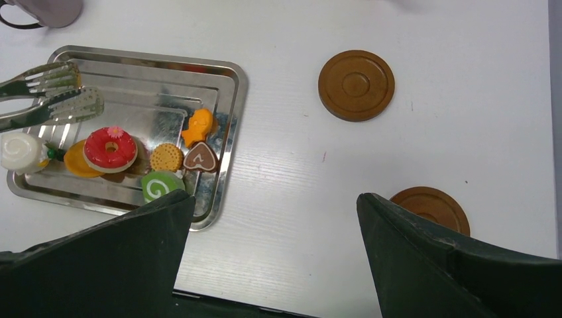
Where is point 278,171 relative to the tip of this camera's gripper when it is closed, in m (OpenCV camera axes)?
(0.001, 0.001, 0.262)

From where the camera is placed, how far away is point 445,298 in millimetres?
71

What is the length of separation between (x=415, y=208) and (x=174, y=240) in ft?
1.11

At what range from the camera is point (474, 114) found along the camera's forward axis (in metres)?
0.40

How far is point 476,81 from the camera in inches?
16.06

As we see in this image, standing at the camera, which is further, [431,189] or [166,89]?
[166,89]

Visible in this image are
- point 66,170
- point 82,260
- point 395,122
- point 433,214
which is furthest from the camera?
point 66,170

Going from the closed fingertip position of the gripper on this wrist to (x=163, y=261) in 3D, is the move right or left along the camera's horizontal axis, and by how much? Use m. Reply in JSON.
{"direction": "left", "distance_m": 0.043}

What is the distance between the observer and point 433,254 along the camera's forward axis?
0.253 feet

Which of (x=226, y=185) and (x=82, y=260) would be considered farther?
(x=226, y=185)

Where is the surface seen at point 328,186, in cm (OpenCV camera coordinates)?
(6.9, 4.0, 40.0)

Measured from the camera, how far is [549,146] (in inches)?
15.00

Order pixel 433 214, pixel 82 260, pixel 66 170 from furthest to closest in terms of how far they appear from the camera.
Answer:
pixel 66 170 → pixel 433 214 → pixel 82 260

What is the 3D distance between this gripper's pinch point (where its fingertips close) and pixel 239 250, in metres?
0.27

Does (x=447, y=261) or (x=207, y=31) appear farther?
(x=207, y=31)

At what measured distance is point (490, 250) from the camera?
0.07m

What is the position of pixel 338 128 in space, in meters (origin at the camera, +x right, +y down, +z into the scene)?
(0.086, -0.043, 0.415)

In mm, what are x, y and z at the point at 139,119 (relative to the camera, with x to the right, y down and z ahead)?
(-219, -60, 448)

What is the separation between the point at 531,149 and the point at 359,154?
9.00 inches

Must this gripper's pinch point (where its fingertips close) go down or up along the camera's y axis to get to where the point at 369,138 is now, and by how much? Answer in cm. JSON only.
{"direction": "up", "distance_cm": 4.5}

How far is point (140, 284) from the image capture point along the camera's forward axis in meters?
0.09

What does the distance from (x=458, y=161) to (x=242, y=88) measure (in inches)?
12.72

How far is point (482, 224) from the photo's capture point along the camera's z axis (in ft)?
1.21

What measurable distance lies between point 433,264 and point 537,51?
50.2 cm

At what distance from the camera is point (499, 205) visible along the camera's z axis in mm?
373

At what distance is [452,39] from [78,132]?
0.60m

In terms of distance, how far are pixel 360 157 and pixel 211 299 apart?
283 mm
